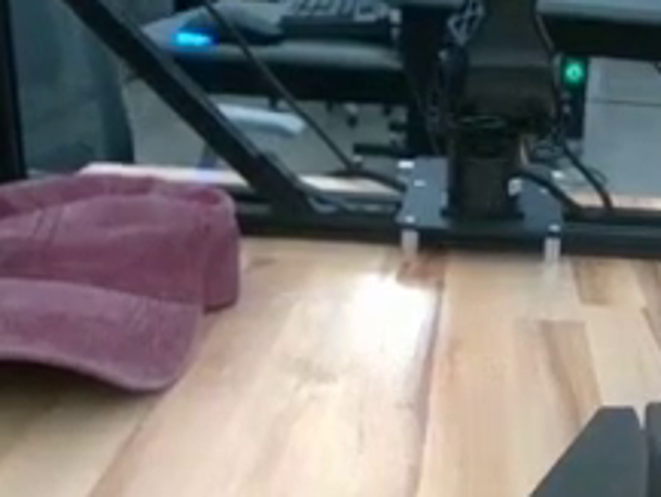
In the actual world, the surface at (111, 309) is how far from the surface at (403, 373) (meters)? Format: JSON -> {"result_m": 0.16}
Estimate the distance from the camera to the surface at (324, 10). Use meters. Format: JSON -> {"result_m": 1.45}
What depth would a depth sensor at the camera report for the surface at (351, 65) (meters)? Format: JSON -> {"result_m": 1.28}
Distance from camera: which is greater, the surface at (111, 309) or the surface at (580, 16)? Format: JSON -> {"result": "surface at (580, 16)"}
